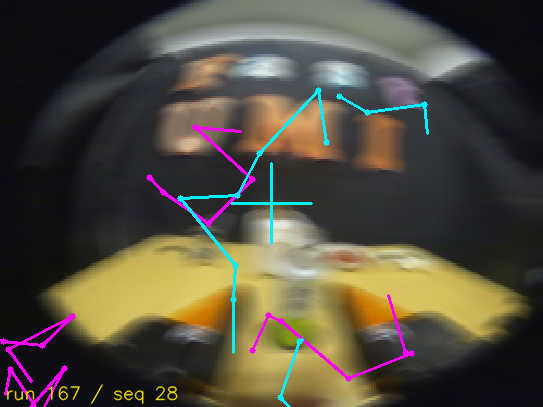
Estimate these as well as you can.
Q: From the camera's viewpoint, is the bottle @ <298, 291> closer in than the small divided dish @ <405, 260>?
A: yes
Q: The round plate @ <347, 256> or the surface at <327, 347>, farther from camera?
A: the round plate @ <347, 256>
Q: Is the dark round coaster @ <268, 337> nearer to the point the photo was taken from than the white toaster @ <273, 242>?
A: yes
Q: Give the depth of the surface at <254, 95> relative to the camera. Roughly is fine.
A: approximately 634 mm
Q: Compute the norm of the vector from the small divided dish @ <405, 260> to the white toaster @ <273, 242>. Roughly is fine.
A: approximately 406 mm
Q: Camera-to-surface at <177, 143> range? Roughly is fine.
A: approximately 655 mm
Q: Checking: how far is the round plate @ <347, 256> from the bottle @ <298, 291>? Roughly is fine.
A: approximately 384 mm
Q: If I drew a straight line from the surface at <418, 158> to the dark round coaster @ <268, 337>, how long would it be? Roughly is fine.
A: approximately 962 mm
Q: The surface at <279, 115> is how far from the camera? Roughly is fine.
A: approximately 627 mm
